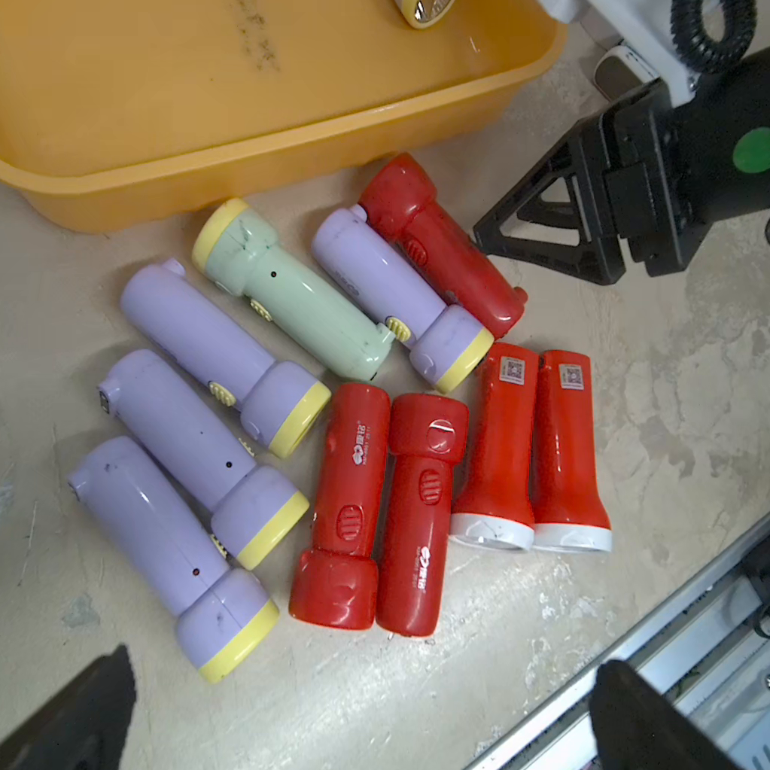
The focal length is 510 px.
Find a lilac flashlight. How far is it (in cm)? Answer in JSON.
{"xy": [256, 504], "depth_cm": 24.8}
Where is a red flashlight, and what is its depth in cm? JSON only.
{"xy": [431, 420], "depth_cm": 27.7}
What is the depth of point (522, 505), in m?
0.278
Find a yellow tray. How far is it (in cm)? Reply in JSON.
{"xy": [141, 90], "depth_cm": 31.9}
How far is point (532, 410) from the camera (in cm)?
30.4
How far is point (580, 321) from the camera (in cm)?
35.9
